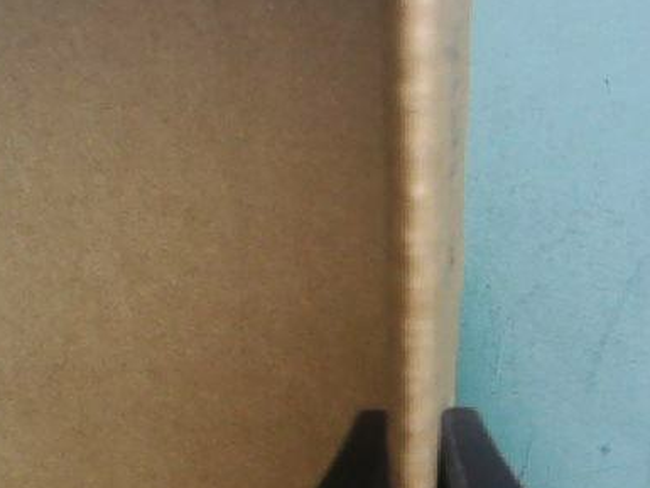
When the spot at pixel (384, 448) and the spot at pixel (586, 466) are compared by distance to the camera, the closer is the spot at pixel (384, 448).
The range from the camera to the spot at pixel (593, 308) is 36.9 centimeters.
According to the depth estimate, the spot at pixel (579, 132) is 38.8 centimeters from the camera.
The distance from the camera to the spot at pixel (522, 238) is 38.1 centimeters.
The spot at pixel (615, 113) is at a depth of 38.8 centimeters.
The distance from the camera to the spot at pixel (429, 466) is 9.8 centimeters.
